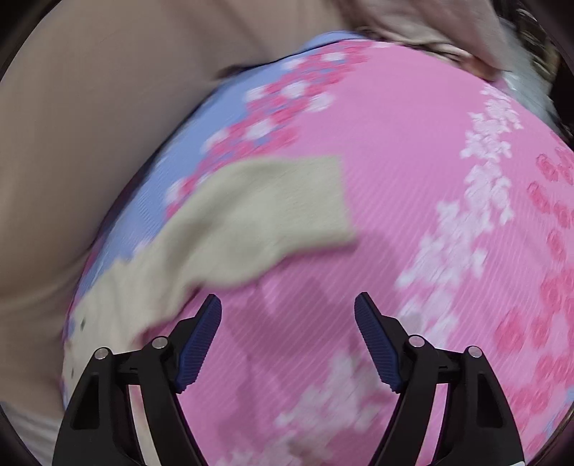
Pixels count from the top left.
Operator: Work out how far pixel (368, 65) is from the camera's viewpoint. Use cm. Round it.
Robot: 23 cm
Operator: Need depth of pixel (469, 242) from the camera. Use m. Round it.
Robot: 0.13 m
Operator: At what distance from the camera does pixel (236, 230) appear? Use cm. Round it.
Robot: 21 cm
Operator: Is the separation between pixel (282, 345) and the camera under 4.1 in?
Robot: nope
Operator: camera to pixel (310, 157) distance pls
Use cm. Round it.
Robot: 20 cm
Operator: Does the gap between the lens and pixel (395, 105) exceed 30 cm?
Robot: nope
